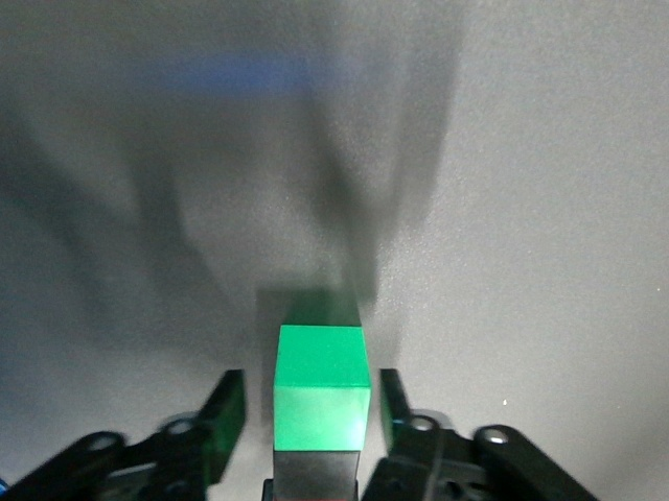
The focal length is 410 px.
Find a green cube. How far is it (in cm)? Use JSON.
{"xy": [321, 380], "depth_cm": 13.3}
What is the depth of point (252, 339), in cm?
17.3
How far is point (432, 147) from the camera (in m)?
0.125
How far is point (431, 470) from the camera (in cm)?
8.9
